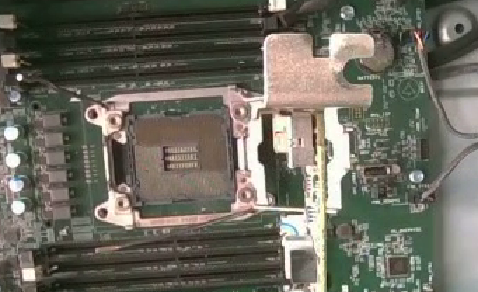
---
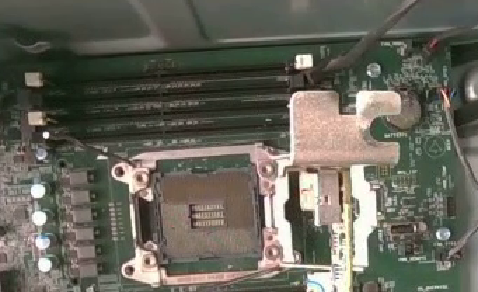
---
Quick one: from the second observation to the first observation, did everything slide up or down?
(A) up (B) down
A
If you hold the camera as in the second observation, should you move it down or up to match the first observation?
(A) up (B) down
B
